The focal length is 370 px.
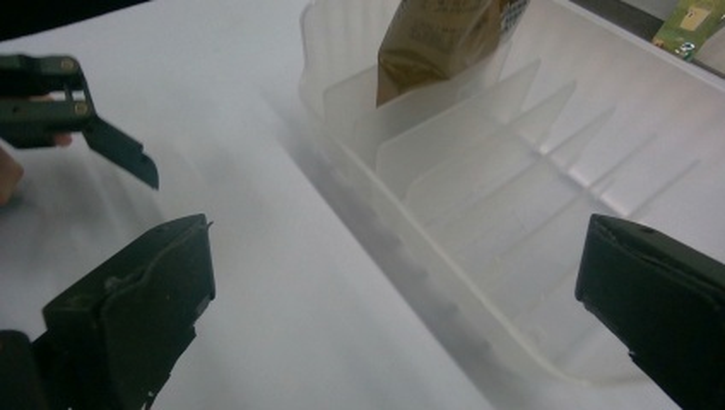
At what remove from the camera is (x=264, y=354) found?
19.8cm

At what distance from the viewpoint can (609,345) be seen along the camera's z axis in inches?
7.78

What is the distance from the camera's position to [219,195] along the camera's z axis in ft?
0.819

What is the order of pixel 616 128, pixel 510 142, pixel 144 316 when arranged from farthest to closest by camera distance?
pixel 510 142, pixel 616 128, pixel 144 316

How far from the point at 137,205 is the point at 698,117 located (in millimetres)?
323

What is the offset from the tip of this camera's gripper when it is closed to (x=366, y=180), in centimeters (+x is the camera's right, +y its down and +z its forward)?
(-0.6, -2.0, 9.3)

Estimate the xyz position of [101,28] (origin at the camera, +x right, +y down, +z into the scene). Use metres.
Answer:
(-0.246, -0.167, 0.348)

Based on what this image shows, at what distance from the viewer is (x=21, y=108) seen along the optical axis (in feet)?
0.531

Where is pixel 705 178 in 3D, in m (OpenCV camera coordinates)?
(0.177, -0.013, 0.190)

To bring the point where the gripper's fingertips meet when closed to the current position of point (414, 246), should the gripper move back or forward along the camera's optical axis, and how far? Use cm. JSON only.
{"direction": "forward", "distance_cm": 9.6}

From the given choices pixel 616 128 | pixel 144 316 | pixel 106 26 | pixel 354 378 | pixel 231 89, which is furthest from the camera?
pixel 106 26

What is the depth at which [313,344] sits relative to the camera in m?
0.201

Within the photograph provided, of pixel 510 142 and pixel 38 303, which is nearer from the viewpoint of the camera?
pixel 38 303

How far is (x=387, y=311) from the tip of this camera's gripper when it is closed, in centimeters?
11.1

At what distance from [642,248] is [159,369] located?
0.094 m

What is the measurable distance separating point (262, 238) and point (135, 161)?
0.082 m

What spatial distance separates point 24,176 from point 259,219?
0.171 m

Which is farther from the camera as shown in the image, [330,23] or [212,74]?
[212,74]

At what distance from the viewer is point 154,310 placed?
66 millimetres

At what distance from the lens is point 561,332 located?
202 millimetres

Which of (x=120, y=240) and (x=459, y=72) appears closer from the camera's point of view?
(x=459, y=72)

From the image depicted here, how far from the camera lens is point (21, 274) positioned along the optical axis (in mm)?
220

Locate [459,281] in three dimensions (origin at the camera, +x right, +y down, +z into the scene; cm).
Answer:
(4.5, 3.5, 17.1)

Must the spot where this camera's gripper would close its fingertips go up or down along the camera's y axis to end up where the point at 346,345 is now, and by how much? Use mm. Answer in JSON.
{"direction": "down", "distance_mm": 70}

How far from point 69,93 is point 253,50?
0.596 ft

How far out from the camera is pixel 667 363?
0.068m
